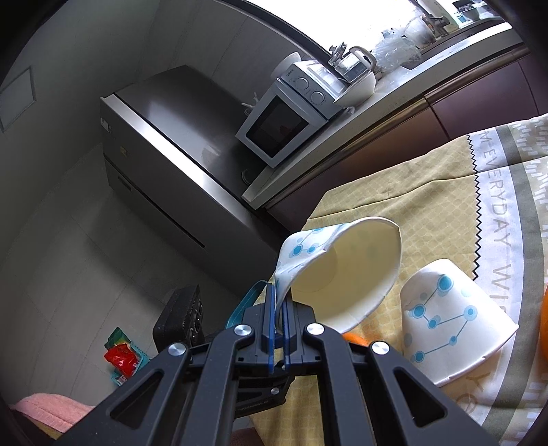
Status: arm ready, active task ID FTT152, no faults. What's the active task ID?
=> It's FTT152
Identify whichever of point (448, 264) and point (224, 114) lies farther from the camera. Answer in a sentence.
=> Point (224, 114) is further.
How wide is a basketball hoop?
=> 18 inches (about 46 cm)
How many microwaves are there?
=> Just one
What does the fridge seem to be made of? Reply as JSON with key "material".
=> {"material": "metal"}
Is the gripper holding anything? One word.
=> Yes
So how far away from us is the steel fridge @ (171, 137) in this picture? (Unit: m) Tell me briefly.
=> 0.775 m, roughly.
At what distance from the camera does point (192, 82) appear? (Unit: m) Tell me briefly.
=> About 0.927 m.
